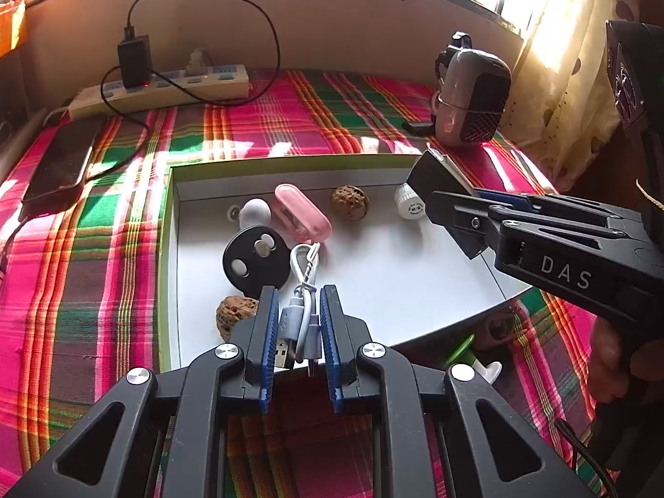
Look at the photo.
1. To move the phone toward the middle of the image, do I slide it left or right?
Right.
2. If the phone had to be moved to sit on the centre marker, should it go right or left?
Right.
3. Scanning the photo bottom row first and moving up, which gets encountered earlier, the black disc or the phone?
The black disc.
4. Suppose you tipped the photo onto its side so its top edge faced right. Which of the phone or the black disc would sit nearer the left edge?
The black disc.
